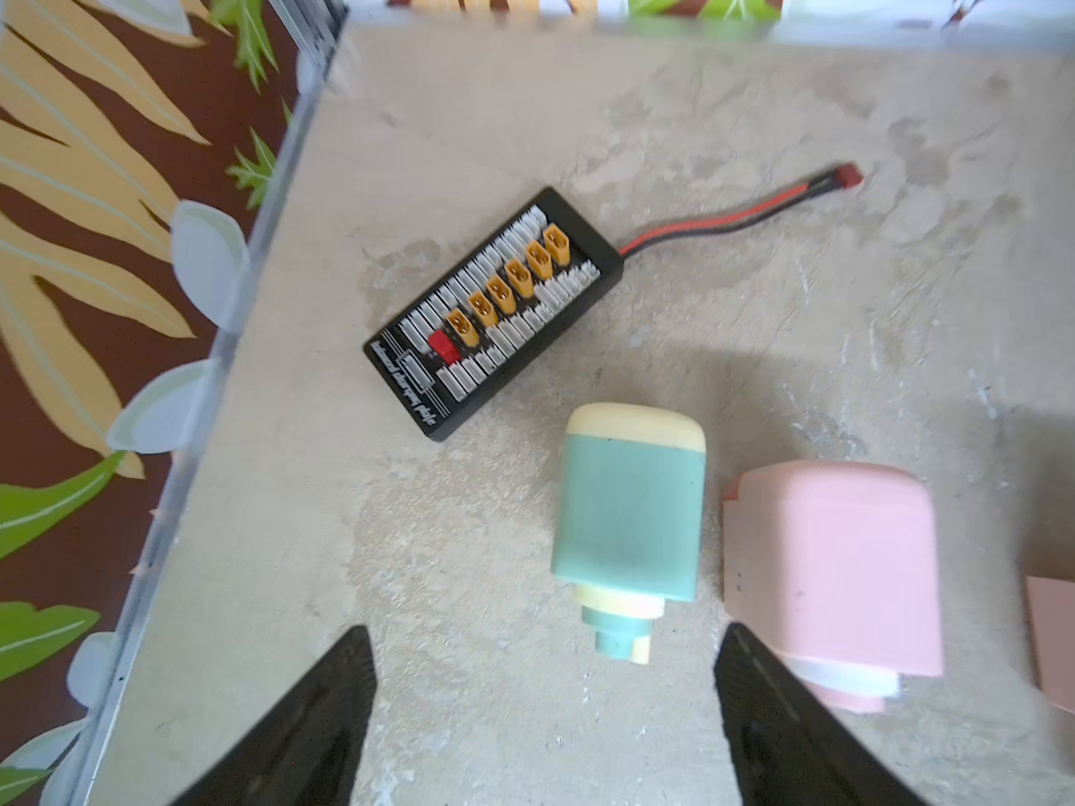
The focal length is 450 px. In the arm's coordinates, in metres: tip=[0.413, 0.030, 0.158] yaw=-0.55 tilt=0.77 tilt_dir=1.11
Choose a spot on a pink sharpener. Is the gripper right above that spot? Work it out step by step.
Pink sharpener: at (827, 527)
Spot straight below the gripper: (570, 605)
Error right in the picture ≈ 0.089 m
Error up in the picture ≈ 0.024 m
Picture right, in the arm's axes = (cos(yaw), sin(yaw)) = (cos(-0.55), sin(-0.55)) = (0.853, -0.523)
Picture up, in the arm's axes = (-sin(yaw), cos(yaw)) = (0.523, 0.853)
Move = error right * picture right + error up * picture up = 0.089 * (0.853, -0.523) + 0.024 * (0.523, 0.853) = (0.088, -0.026) m
Target = tip + move = (0.413, 0.030) + (0.088, -0.026) = (0.501, 0.004) m
Distance to move = sqrt(0.088^2 + (-0.026)^2) = 0.092 m
Lined up (within 0.02 m)? 0.092 >= 0.02, so no
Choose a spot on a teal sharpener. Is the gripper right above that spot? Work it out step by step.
Teal sharpener: at (625, 549)
Spot straight below the gripper: (570, 605)
Error right in the picture ≈ 0.021 m
Error up in the picture ≈ 0.018 m
Picture right, in the arm's axes = (cos(yaw), sin(yaw)) = (cos(-0.55), sin(-0.55)) = (0.853, -0.523)
Picture up, in the arm's axes = (-sin(yaw), cos(yaw)) = (0.523, 0.853)
Move = error right * picture right + error up * picture up = 0.021 * (0.853, -0.523) + 0.018 * (0.523, 0.853) = (0.027, 0.004) m
Target = tip + move = (0.413, 0.030) + (0.027, 0.004) = (0.440, 0.034) m
Distance to move = sqrt(0.027^2 + 0.004^2) = 0.027 m
Lined up (within 0.02 m)? 0.027 >= 0.02, so no
